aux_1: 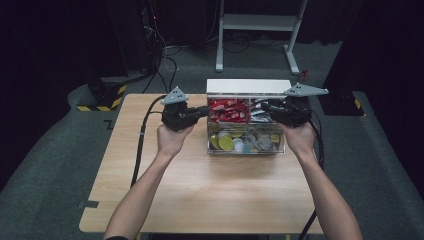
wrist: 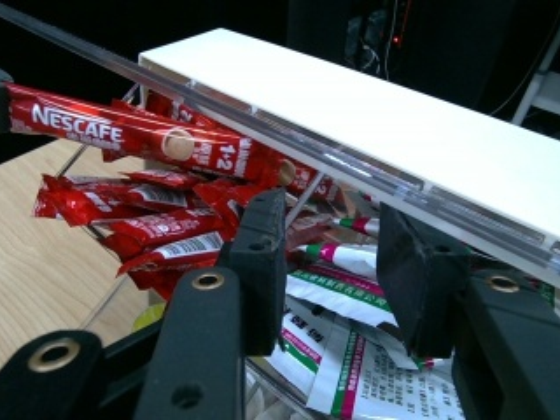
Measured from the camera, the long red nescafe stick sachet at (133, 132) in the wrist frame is 17.9 cm away.
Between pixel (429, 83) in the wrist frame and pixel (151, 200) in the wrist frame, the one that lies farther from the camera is pixel (429, 83) in the wrist frame.
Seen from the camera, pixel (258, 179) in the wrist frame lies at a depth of 18.9 cm.
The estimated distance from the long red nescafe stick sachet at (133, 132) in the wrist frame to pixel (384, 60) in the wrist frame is 168.7 cm.
